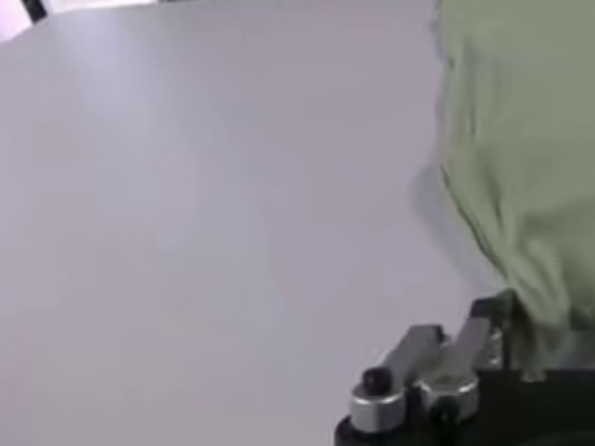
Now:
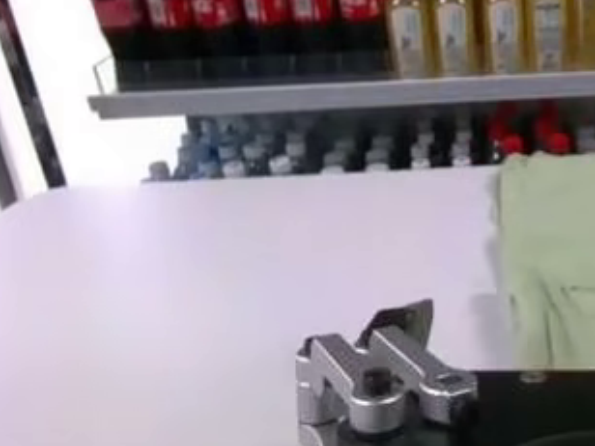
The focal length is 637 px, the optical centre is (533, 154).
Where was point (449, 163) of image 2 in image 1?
hidden
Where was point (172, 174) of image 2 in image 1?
hidden
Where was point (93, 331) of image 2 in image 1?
[138, 94]
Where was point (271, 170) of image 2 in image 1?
hidden
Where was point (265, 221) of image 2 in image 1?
[257, 23]
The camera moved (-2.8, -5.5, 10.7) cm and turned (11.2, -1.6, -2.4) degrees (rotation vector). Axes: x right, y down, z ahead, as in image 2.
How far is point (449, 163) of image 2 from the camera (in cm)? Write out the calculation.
Same point in image 1: hidden, so can't triangulate
Depth by eye ≈ 109.1 cm
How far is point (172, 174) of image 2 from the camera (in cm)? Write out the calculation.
Same point in image 1: hidden, so can't triangulate
Depth by eye ≈ 111.0 cm
